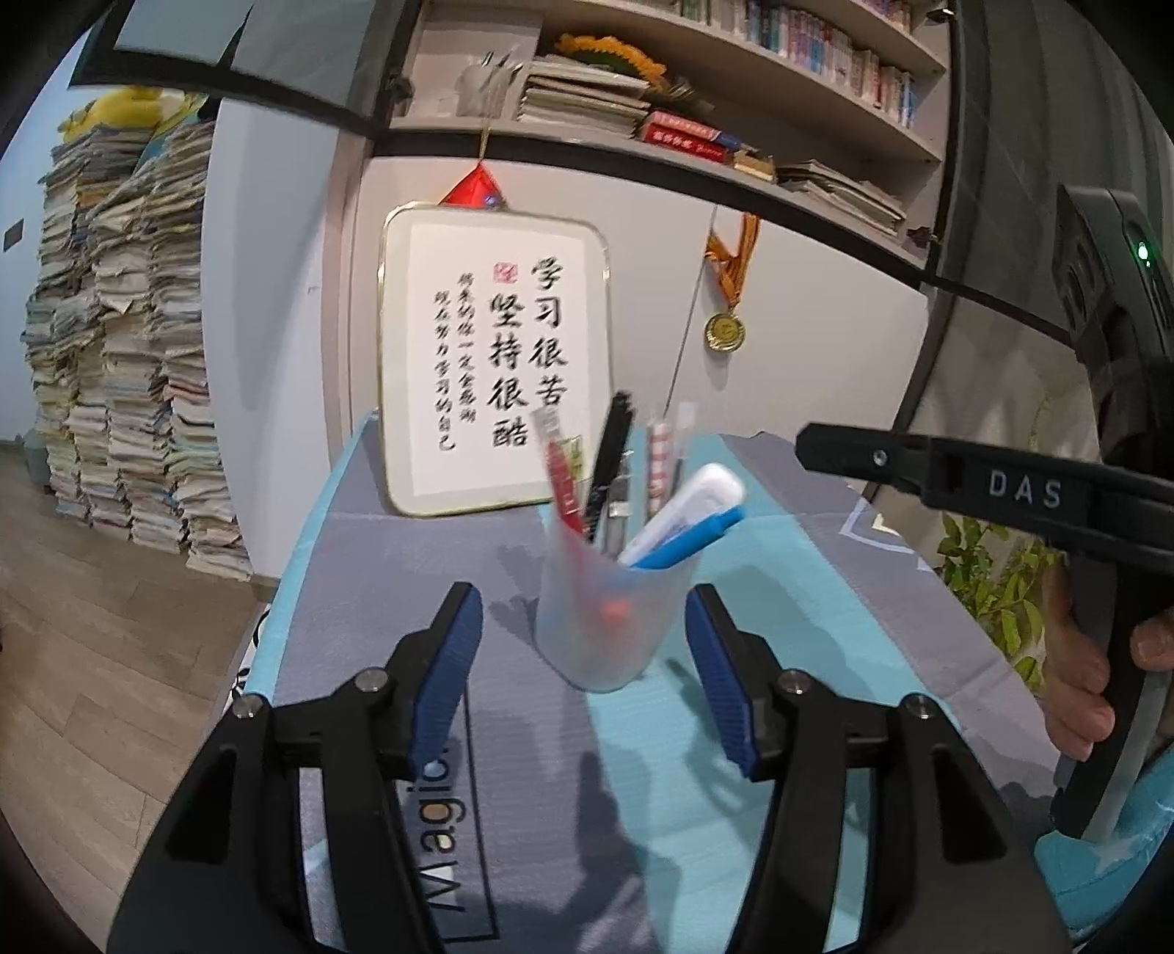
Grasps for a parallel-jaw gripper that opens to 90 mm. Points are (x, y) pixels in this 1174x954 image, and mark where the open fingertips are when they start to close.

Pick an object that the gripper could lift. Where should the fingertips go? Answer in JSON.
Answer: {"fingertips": [[613, 550], [746, 518]]}

